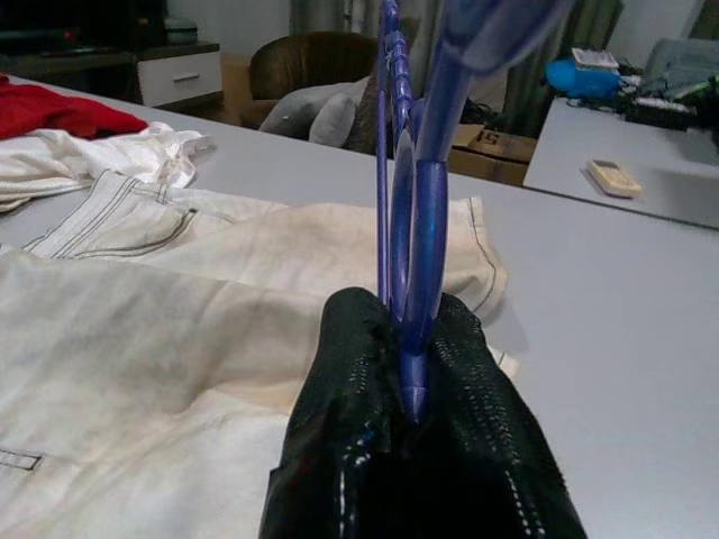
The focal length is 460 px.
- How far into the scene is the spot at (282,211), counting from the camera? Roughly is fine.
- 44 cm
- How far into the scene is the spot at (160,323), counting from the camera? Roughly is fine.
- 29 cm
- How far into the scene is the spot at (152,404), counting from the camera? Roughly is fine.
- 28 cm
